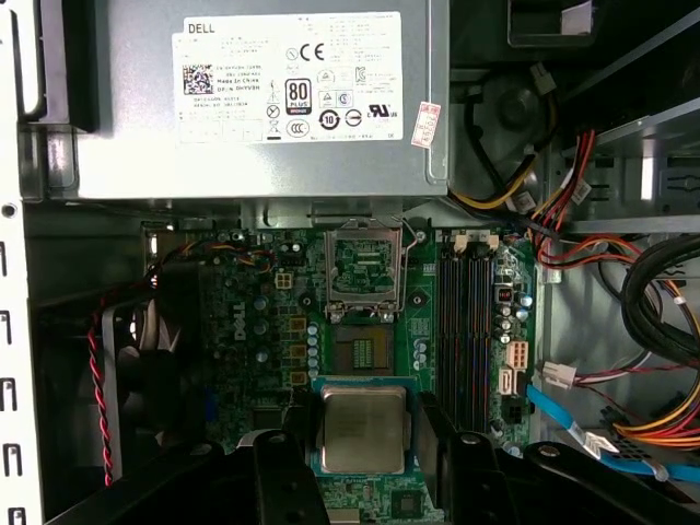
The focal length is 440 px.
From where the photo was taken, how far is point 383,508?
0.306m

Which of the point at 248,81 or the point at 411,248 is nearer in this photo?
the point at 248,81

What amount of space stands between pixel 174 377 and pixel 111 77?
0.438ft

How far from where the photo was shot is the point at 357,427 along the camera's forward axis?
0.156 m

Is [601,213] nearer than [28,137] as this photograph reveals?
No

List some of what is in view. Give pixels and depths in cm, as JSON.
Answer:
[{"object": "grey power supply", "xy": [253, 98], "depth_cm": 14.7}, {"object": "square socket", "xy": [365, 350], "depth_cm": 29.7}, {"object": "cpu", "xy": [361, 430], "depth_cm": 15.6}]

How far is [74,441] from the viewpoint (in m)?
0.155

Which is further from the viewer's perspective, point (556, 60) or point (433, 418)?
point (556, 60)

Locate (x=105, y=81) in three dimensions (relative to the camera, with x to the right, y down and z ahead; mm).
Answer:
(-83, -65, 146)

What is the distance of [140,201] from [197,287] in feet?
0.307

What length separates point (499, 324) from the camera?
28.9 cm

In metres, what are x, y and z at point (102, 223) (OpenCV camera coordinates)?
(-0.113, -0.022, 0.197)

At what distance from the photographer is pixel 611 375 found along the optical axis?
28.1 cm

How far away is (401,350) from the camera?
0.299 meters

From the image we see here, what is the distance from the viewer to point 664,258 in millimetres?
229

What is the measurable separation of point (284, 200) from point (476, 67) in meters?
0.199

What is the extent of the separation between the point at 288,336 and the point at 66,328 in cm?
16.0

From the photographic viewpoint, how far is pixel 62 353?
15.0 centimetres
